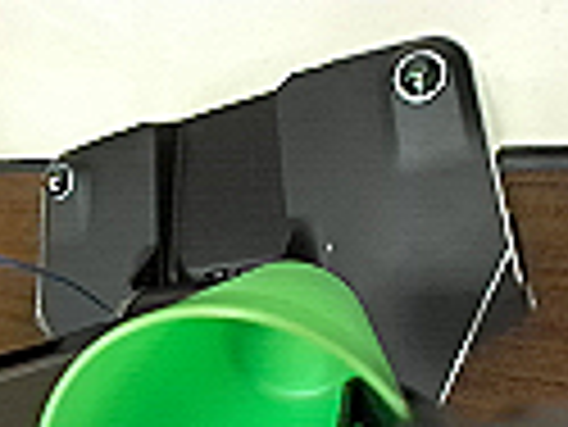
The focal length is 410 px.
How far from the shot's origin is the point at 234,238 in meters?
0.550

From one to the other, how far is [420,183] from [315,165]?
0.119 meters

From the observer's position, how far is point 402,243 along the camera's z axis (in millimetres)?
416

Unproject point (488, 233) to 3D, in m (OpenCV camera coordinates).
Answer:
(0.197, 0.020, 0.382)

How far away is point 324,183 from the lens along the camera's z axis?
46.0 centimetres

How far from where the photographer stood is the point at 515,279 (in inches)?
14.48

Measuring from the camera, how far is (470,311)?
1.237 feet

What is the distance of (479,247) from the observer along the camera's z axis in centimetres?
38.3

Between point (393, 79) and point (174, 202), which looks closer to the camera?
point (393, 79)

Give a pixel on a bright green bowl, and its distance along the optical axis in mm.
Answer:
(229,352), 170 mm

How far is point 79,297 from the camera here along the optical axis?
0.621 meters

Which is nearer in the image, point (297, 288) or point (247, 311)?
point (247, 311)

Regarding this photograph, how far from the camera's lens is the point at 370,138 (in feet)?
1.454

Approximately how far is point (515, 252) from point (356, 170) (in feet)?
0.584

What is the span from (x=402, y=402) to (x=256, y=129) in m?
0.496

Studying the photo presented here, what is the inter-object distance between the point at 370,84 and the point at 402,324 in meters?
0.260

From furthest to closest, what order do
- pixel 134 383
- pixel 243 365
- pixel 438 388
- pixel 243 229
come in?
pixel 243 229 > pixel 438 388 > pixel 243 365 > pixel 134 383

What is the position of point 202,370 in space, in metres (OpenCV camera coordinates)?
(-0.031, 0.060, 0.159)
